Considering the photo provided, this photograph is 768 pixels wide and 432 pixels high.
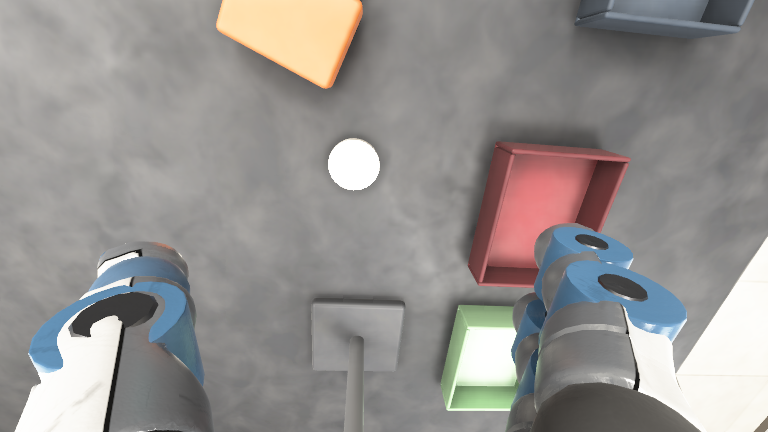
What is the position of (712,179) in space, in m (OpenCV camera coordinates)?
(0.317, -0.035, 0.293)

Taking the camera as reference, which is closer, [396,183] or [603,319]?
[603,319]

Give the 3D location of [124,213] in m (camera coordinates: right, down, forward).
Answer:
(-0.236, -0.002, 0.276)

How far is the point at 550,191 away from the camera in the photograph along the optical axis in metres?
0.283

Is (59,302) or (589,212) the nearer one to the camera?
(589,212)

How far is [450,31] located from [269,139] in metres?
0.167

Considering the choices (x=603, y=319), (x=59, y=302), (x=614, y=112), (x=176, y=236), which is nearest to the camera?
(x=603, y=319)

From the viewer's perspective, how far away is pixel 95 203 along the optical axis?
0.271 m

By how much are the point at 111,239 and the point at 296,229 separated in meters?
0.173

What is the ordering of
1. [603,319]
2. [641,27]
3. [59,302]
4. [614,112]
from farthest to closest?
[59,302], [614,112], [641,27], [603,319]

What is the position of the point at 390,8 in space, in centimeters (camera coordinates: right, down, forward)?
(0.5, -15.2, 22.3)

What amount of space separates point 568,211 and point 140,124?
38.5cm

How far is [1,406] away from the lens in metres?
0.366

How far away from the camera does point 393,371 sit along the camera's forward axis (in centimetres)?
37.7

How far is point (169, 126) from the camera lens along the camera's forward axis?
0.813 feet

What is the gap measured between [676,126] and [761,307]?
1.997 m

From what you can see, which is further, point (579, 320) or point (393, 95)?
point (393, 95)

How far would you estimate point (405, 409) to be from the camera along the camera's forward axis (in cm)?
40.8

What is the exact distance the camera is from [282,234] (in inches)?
11.52

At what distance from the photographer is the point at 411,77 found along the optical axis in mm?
242

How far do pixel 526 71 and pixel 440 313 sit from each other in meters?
0.252

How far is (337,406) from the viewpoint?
398mm

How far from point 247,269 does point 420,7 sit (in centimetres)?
27.8
